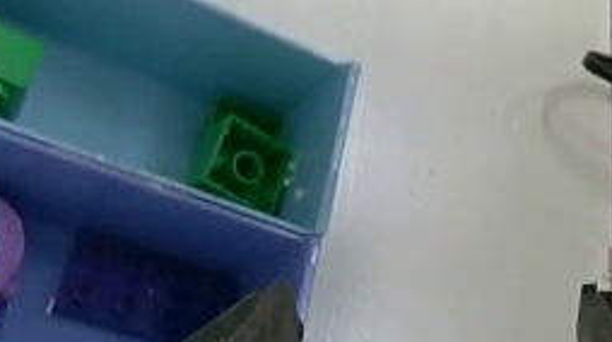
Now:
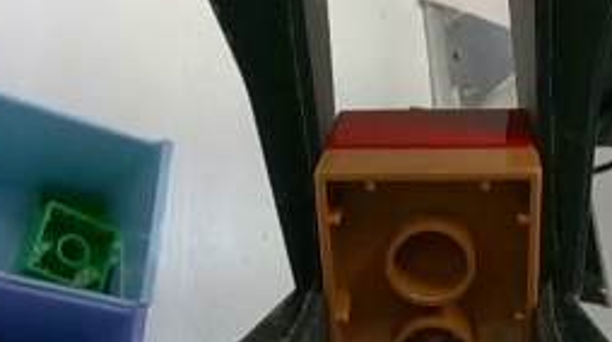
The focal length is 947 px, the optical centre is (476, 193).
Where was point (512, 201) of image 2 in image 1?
moved
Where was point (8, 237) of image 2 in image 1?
[183, 146]
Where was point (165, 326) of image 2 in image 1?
[325, 254]
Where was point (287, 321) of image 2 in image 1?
on the gripper
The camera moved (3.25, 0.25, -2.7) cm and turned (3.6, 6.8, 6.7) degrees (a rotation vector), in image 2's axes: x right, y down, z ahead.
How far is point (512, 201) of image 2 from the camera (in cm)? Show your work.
Same point in image 1: it moved, so can't triangulate
Estimated depth ≈ 13.8 cm
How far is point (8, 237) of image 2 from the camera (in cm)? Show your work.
Same point in image 1: (183, 146)
Lens distortion: small
Without the rotation = (183, 146) rotated by (-3.6, -6.8, -6.7) degrees = (55, 248)
Parallax in x = 55 - 8 = 47 px
Pixels from centre = 55 - 476 = -421 px
Depth = (focal length · move right - pixels from centre · move ahead) / parallax = (947 · 3.25 - (-421) · (-2.7)) / 47 = (3077.75 - 1136.7) / 47 = 1941.05 / 47 = 41.3 cm
